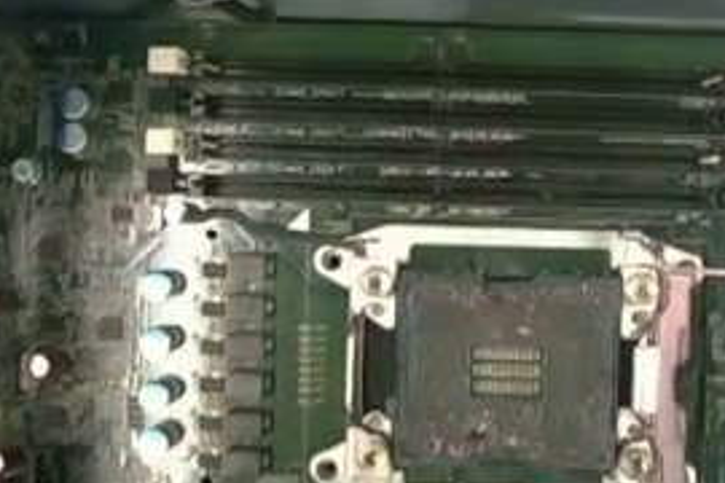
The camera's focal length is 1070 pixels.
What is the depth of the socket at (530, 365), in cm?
28.1
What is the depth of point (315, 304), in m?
0.285
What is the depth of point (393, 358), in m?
0.283
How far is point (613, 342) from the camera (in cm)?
28.2
